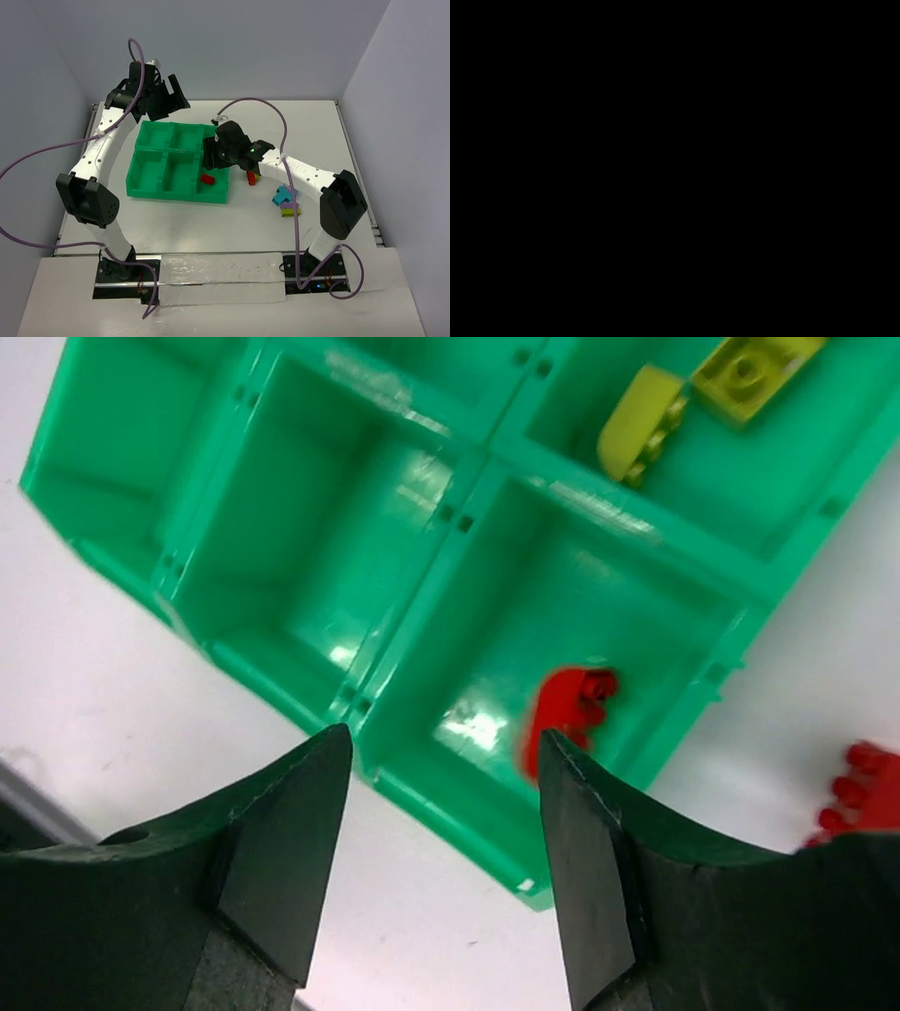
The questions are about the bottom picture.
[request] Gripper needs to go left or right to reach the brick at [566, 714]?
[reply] Right.
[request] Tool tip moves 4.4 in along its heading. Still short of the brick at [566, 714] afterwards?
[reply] No.
